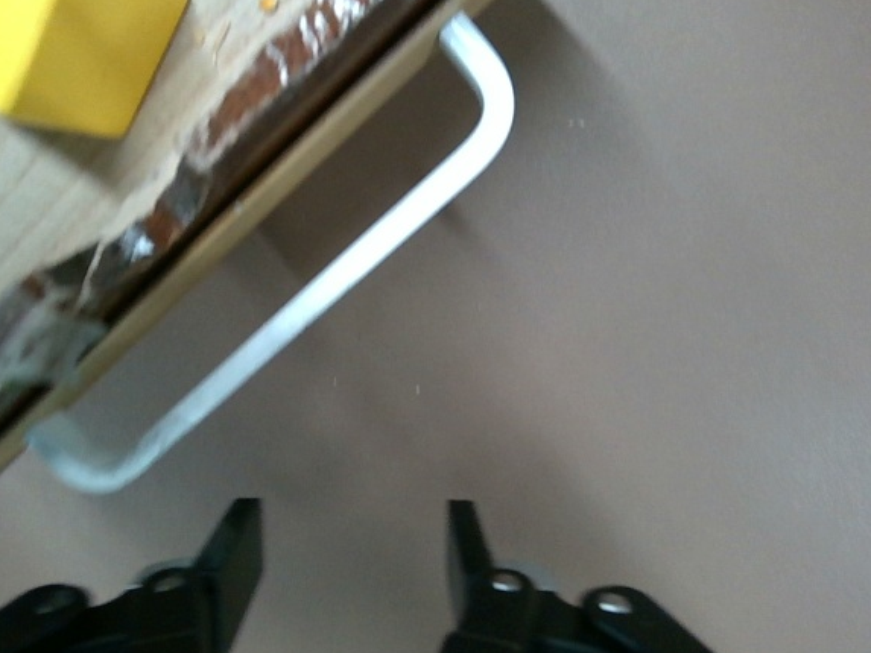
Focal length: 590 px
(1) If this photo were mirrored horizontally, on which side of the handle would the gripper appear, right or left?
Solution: left
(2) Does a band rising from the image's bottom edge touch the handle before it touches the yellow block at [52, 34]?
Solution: yes
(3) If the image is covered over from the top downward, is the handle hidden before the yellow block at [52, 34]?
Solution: no
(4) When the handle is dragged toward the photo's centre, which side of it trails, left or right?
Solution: left
